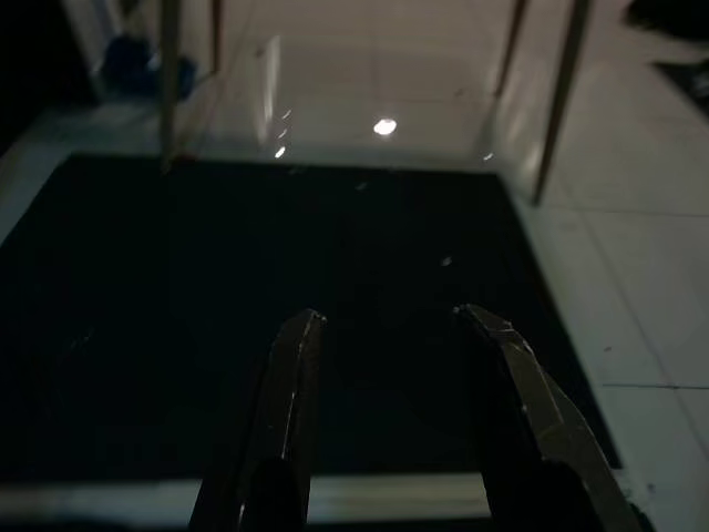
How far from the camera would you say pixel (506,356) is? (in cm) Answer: around 8.1cm
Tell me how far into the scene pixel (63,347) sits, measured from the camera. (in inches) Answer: around 35.8in
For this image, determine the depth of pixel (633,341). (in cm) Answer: around 103.8cm
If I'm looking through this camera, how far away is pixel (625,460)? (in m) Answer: around 0.857m
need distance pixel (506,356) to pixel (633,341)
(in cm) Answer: around 114.3cm
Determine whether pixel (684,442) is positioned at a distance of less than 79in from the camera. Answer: yes
